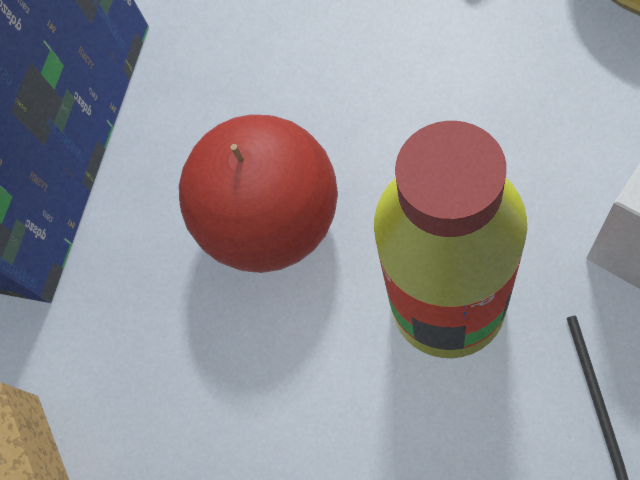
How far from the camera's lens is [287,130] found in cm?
29.7

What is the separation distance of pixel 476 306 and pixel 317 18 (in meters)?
0.201

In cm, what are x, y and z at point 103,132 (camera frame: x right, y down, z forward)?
(-10.6, -5.3, 36.7)

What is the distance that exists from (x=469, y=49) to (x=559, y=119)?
56mm

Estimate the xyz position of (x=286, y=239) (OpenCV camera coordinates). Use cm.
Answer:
(-1.3, 0.0, 29.1)

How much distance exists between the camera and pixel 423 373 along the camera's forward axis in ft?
1.008

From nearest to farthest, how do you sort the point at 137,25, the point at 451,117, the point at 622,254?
the point at 622,254 < the point at 451,117 < the point at 137,25

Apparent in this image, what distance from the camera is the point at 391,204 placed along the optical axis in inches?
8.96

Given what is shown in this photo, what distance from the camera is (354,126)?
1.167ft

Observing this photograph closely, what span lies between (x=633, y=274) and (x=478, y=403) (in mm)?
80

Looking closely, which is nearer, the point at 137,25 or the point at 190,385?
the point at 190,385

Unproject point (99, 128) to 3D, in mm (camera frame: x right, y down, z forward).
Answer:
(-107, -54, 363)

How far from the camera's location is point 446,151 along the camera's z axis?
0.206 m

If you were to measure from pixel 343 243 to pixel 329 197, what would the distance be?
39 mm

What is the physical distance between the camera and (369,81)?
1.194 feet

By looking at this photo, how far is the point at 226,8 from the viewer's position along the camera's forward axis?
0.394 meters

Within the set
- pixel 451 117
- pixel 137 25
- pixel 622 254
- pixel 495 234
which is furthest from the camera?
pixel 137 25

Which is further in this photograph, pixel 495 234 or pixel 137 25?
pixel 137 25

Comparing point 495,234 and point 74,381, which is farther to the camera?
point 74,381

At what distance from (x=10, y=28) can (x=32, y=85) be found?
2.6 centimetres

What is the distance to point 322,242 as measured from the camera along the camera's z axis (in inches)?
13.23

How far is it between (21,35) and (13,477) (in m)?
0.172

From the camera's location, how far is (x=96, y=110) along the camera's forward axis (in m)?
0.358
